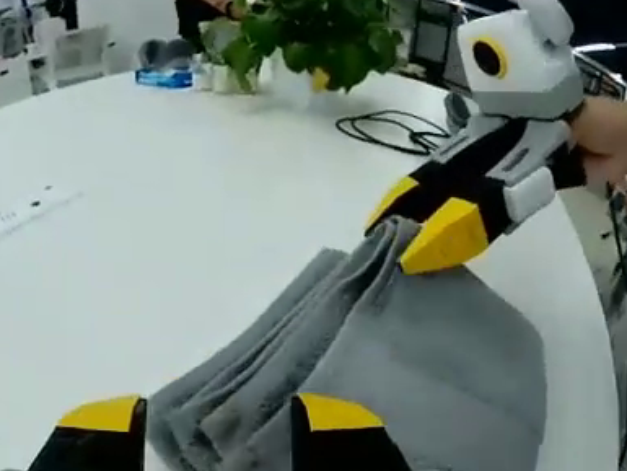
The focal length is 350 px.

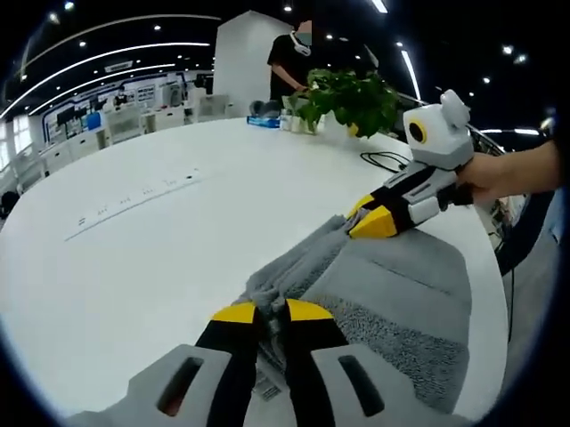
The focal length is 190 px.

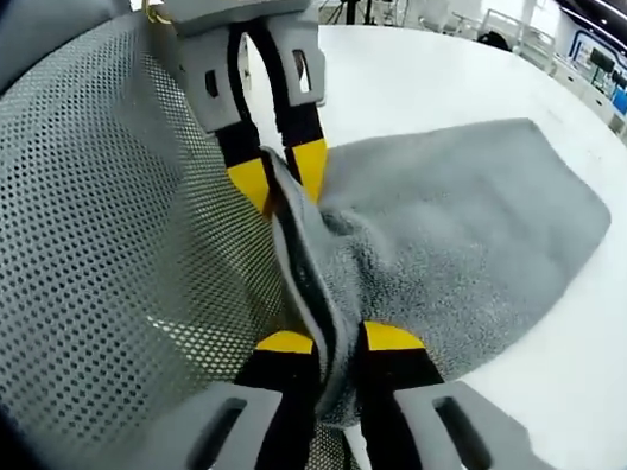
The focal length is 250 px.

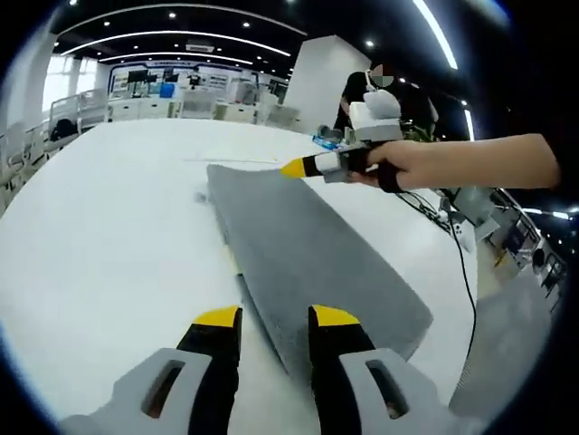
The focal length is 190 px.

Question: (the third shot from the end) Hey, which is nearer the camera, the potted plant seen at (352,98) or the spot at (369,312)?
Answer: spot at (369,312)

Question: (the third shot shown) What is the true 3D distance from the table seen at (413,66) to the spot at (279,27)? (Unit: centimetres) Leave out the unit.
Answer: 34.9

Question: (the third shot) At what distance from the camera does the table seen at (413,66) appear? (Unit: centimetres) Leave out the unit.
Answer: 33.9

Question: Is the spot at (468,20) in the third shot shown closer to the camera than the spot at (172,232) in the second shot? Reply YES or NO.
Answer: NO

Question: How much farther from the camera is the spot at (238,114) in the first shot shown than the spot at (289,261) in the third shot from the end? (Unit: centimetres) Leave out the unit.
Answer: 41.5

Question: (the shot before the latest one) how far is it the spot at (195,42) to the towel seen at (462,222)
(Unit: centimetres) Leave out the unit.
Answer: 21.1

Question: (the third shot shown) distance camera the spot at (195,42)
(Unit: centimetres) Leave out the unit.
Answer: 9.6

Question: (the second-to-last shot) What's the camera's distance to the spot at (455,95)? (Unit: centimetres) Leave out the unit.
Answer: 28.3

